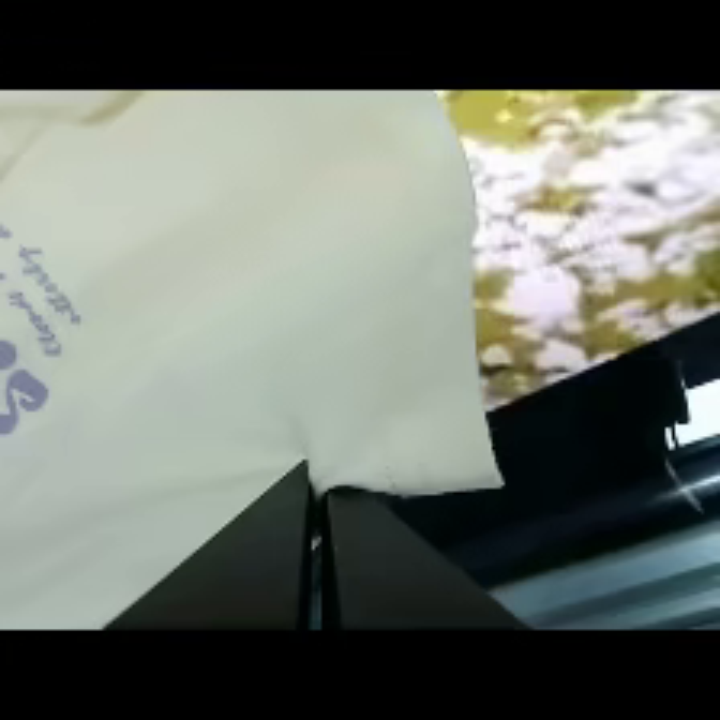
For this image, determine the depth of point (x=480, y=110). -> 22.5 cm
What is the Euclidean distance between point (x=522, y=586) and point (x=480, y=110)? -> 18.6 cm
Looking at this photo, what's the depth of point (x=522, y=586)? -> 30.3 cm
